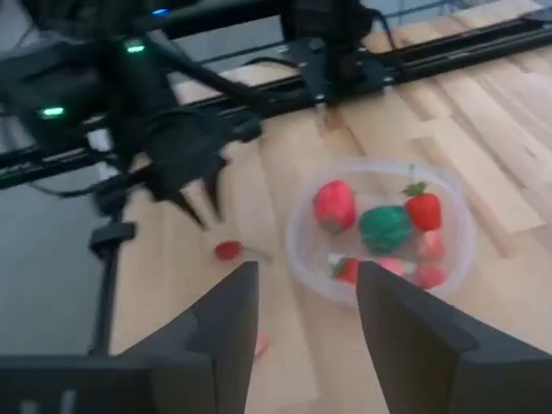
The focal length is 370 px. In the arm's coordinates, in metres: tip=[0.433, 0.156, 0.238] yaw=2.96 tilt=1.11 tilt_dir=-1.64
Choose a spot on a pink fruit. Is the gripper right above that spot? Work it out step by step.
Pink fruit: at (430, 248)
Where the gripper would land: below the image
Error right in the image ≈ 0.095 m
Error up in the image ≈ 0.165 m
Image right, in the arm's axes = (cos(yaw), sin(yaw)) = (cos(2.96), sin(2.96)) = (-0.984, 0.181)
Image up, in the arm's axes = (-sin(yaw), cos(yaw)) = (-0.181, -0.984)
Move = error right × image right + error up × image up = 0.095 × (-0.984, 0.181) + 0.165 × (-0.181, -0.984) = (-0.123, -0.145) m
Target = tip + move = (0.433, 0.156) + (-0.123, -0.145) = (0.310, 0.011) m
Distance to move = √((-0.123)² + (-0.145)²) = 0.190 m
Lined up (within 0.02 m)? 0.190 ≥ 0.02, so no
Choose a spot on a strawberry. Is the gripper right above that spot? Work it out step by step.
Strawberry: at (422, 206)
Where the gripper would land: below the image
Error right in the image ≈ 0.094 m
Error up in the image ≈ 0.200 m
Image right, in the arm's axes = (cos(yaw), sin(yaw)) = (cos(2.96), sin(2.96)) = (-0.984, 0.181)
Image up, in the arm's axes = (-sin(yaw), cos(yaw)) = (-0.181, -0.984)
Move = error right × image right + error up × image up = 0.094 × (-0.984, 0.181) + 0.200 × (-0.181, -0.984) = (-0.129, -0.180) m
Target = tip + move = (0.433, 0.156) + (-0.129, -0.180) = (0.304, -0.024) m
Distance to move = √((-0.129)² + (-0.180)²) = 0.221 m
Lined up (within 0.02 m)? 0.221 ≥ 0.02, so no
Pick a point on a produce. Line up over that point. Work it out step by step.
Produce: at (384, 223)
Where the gripper would land: below the image
Error right in the image ≈ 0.051 m
Error up in the image ≈ 0.176 m
Image right, in the arm's axes = (cos(yaw), sin(yaw)) = (cos(2.96), sin(2.96)) = (-0.984, 0.181)
Image up, in the arm's axes = (-sin(yaw), cos(yaw)) = (-0.181, -0.984)
Move = error right × image right + error up × image up = 0.051 × (-0.984, 0.181) + 0.176 × (-0.181, -0.984) = (-0.082, -0.164) m
Target = tip + move = (0.433, 0.156) + (-0.082, -0.164) = (0.351, -0.008) m
Distance to move = √((-0.082)² + (-0.164)²) = 0.183 m
Lined up to begin with (within 0.02 m)? 0.183 ≥ 0.02, so no
